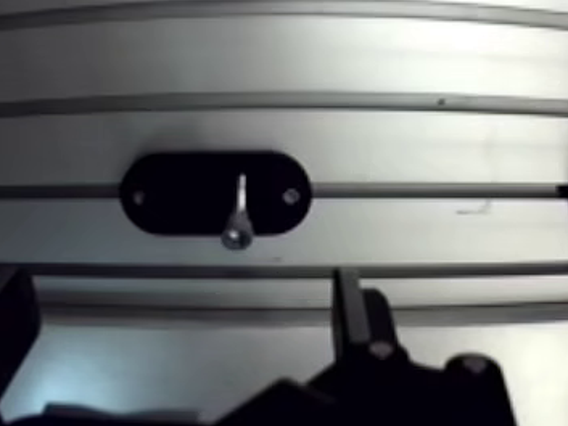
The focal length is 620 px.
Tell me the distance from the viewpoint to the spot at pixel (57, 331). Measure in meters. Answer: 0.362 m.
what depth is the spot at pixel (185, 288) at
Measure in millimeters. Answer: 361 mm.
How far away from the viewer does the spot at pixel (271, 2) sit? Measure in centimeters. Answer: 31.0 cm.
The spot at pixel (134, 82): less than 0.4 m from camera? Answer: Yes.
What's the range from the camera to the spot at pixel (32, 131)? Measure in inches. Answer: 12.9 in.
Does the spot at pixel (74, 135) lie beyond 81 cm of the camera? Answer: No.
